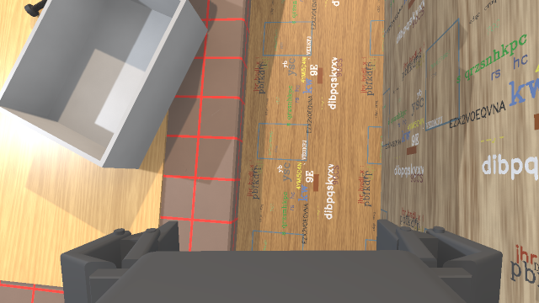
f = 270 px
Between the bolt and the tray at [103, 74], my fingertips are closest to the tray.
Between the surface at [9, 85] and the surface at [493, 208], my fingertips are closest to the surface at [9, 85].
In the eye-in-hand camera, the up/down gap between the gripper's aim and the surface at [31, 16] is 18 cm up.
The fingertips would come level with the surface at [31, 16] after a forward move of 16 cm.
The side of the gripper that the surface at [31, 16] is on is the left.
